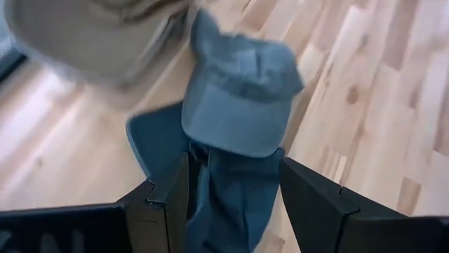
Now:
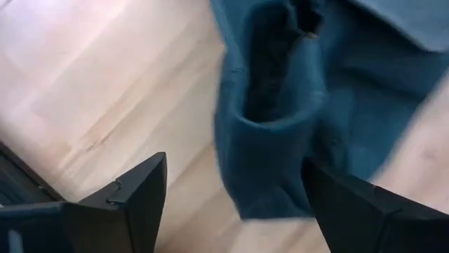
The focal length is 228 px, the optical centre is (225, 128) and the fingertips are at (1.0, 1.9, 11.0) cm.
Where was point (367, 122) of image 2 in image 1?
[252, 197]
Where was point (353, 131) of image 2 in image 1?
[246, 203]
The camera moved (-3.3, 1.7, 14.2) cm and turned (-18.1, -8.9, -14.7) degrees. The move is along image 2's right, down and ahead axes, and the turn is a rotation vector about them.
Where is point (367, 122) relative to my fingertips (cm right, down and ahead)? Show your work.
Same point in image 1: (252, 197)
Lens distortion: small
Without the rotation = (252, 197) rotated by (18.1, 8.9, 14.7) degrees = (277, 133)
Shift in x = 277 − 367 = -90 px
Pixels from centre = 277 − 225 = 52 px
Depth = (focal length × move right − pixels from centre × move ahead) / shift = (228 × (-3.3) − 52 × 14.2) / (-90) = (-752.4 − 738.4) / (-90) = -1490.8 / (-90) = 16.6 cm
Right of the camera = (x − centre x) × depth / focal length = (367 − 225) × 16.6 / 228 = 10.3 cm
Down from the camera = (y − centre y) × depth / focal length = (122 − 128) × 16.6 / 228 = -0.4 cm
From the fingertips = (right, down, depth) − fingertips = (10.3, -0.4, 16.6) − (1.0, 1.9, 11.0) = (9.3, -2.3, 5.6) cm
Would the fingertips close on that exact spot? no
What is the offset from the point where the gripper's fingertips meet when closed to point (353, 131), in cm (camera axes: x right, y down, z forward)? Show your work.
Same point in image 1: (246, 203)
Lens distortion: small
Without the rotation = (246, 203) rotated by (18.1, 8.9, 14.7) degrees = (270, 137)
Shift in x = 270 − 353 = -83 px
Pixels from centre = 270 − 225 = 45 px
Depth = (focal length × move right − pixels from centre × move ahead) / shift = (228 × (-3.3) − 45 × 14.2) / (-83) = (-752.4 − 639) / (-83) = -1391.4 / (-83) = 16.8 cm
Right of the camera = (x − centre x) × depth / focal length = (353 − 225) × 16.8 / 228 = 9.4 cm
Down from the camera = (y − centre y) × depth / focal length = (131 − 128) × 16.8 / 228 = 0.2 cm
From the fingertips = (right, down, depth) − fingertips = (9.4, 0.2, 16.8) − (1.0, 1.9, 11.0) = (8.4, -1.7, 5.8) cm
Would the fingertips close on that exact spot? no
